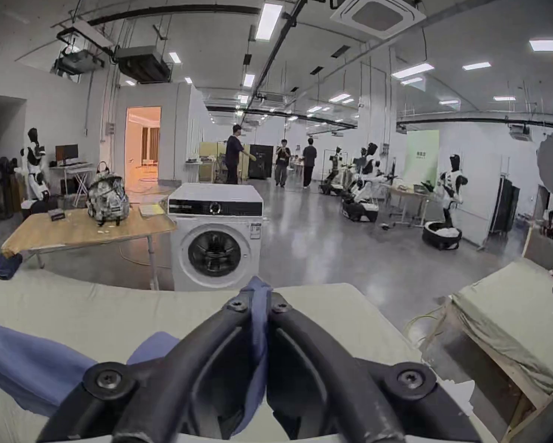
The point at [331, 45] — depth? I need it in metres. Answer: Estimated at 5.37 m.
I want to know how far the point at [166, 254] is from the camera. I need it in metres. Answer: The depth is 2.21 m.
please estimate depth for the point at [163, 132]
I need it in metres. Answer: That's 5.10 m.
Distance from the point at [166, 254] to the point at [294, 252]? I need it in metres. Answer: Best guess: 1.56 m.
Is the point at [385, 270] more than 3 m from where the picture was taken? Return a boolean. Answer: False
